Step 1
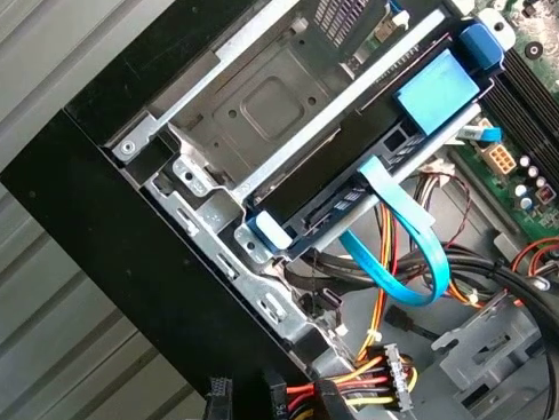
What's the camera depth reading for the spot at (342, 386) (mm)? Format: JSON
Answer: {"result_mm": 165}
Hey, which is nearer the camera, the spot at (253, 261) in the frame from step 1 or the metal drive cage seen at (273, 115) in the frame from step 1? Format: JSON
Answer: {"result": "spot at (253, 261) in the frame from step 1"}
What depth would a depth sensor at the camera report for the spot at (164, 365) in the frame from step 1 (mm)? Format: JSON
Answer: {"result_mm": 341}
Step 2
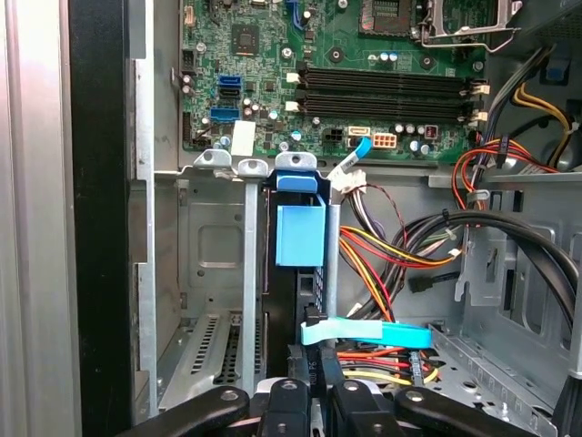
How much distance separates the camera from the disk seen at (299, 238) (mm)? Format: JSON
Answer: {"result_mm": 154}
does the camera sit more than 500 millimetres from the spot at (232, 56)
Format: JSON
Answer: {"result": false}
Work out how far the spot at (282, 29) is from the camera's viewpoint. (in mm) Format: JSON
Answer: {"result_mm": 278}
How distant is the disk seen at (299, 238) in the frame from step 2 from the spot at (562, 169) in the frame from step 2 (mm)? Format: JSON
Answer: {"result_mm": 292}
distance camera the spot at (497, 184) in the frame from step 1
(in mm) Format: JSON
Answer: {"result_mm": 325}
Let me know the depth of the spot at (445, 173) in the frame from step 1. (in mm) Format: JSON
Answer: {"result_mm": 317}
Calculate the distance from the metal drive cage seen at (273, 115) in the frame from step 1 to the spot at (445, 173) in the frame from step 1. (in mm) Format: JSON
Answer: {"result_mm": 125}
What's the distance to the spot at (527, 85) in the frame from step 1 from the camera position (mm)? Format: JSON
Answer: {"result_mm": 315}
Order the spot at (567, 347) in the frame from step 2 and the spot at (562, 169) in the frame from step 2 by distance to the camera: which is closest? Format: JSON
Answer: {"result": "spot at (567, 347) in the frame from step 2"}
